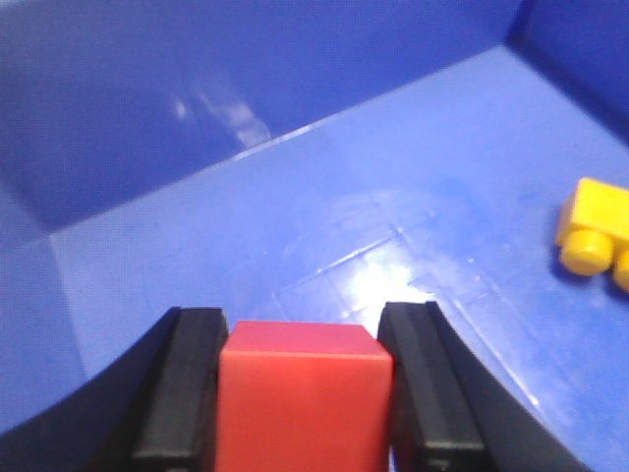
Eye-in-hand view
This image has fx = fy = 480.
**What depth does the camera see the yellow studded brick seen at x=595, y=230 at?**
297 millimetres

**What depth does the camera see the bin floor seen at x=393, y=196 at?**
355 millimetres

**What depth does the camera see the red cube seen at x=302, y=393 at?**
94 millimetres

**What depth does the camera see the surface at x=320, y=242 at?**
338 millimetres

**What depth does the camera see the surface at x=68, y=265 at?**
333 millimetres

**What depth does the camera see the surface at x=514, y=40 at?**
431 millimetres

